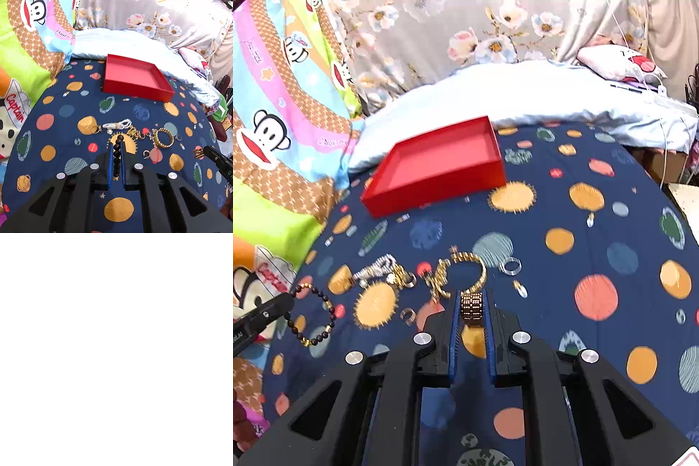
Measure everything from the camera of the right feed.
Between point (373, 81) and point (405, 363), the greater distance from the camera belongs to point (373, 81).
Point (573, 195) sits 28.2 centimetres from the camera.
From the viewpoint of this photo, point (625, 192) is 25.9 centimetres away.
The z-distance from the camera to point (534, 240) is 25.2 centimetres.
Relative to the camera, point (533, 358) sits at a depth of 6.5 centimetres.
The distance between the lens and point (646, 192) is 24.8 centimetres.
